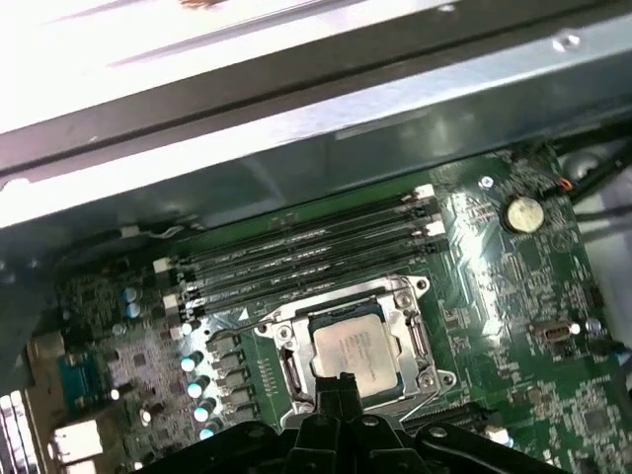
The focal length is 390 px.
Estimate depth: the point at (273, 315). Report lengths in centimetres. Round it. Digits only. 22
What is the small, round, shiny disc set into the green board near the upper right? A coin cell battery
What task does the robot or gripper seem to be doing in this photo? It seems to be working on a computer motherboard, with the gripper near the processor socket.
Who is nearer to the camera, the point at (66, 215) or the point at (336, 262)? point at (66, 215)
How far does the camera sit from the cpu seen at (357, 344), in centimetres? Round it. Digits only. 22
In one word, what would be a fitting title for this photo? Motherboard
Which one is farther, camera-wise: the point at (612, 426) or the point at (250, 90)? point at (612, 426)
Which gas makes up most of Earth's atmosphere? Nitrogen
